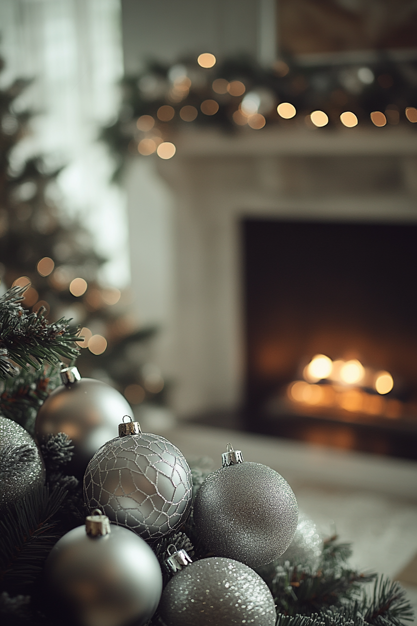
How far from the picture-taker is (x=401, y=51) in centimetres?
217

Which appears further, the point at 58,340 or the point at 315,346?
the point at 315,346

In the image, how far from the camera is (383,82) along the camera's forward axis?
213 cm

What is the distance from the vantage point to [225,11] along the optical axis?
2455 millimetres

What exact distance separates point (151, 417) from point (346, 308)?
100cm

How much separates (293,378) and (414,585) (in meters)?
1.26

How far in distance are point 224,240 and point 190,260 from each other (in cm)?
18

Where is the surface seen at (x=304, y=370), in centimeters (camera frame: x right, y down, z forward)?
(41, 25, 270)

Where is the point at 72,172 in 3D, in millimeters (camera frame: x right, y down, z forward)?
(-641, -663, 2949)

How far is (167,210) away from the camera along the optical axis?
8.86ft

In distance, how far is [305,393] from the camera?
2.69 meters

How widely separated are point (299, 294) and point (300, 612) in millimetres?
2000

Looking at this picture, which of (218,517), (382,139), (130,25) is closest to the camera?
(218,517)

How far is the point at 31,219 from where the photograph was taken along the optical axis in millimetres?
2162

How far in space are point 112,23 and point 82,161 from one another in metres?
0.63

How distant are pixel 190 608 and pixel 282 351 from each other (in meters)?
2.27

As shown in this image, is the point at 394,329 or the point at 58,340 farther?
the point at 394,329

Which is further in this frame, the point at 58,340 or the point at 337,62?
the point at 337,62

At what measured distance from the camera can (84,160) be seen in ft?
9.75

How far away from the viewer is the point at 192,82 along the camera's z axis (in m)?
2.36

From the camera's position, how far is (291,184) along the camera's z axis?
8.32ft

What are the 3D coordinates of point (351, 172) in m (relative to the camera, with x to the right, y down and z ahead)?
(0.55, -0.55, 2.43)

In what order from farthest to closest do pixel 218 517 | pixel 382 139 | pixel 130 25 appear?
pixel 130 25 → pixel 382 139 → pixel 218 517
